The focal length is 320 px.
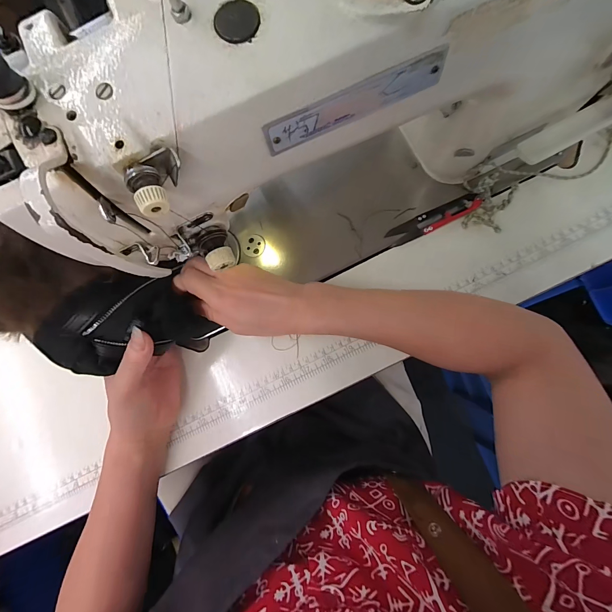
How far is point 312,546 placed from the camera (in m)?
0.277

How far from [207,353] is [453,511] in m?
0.278

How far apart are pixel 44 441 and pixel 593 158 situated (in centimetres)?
75.1

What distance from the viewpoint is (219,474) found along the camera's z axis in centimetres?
49.4

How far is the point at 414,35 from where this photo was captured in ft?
0.507

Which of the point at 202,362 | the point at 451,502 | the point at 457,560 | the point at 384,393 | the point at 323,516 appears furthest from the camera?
the point at 384,393

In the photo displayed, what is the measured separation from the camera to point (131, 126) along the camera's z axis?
0.496 feet

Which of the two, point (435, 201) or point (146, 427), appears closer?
point (146, 427)

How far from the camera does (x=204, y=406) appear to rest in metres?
0.354

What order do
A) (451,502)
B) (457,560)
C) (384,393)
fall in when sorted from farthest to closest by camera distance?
(384,393)
(451,502)
(457,560)

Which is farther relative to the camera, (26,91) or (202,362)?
(202,362)

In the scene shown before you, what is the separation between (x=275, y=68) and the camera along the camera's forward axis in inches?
5.94

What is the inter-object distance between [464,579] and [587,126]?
37.8 cm

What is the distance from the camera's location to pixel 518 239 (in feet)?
1.143

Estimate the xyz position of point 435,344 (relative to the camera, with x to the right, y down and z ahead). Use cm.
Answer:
(12.0, 3.6, 29.4)

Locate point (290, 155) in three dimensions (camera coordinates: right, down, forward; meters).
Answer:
(-0.009, -0.091, 0.191)

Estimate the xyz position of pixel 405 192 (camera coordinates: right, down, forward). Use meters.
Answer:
(0.132, -0.152, 0.422)

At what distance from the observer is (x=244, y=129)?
6.48 inches

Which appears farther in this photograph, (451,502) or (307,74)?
(451,502)

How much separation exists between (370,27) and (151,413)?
0.334m

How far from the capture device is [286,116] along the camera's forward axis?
166mm

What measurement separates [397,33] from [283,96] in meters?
0.061

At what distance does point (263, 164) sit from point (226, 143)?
2.8 centimetres
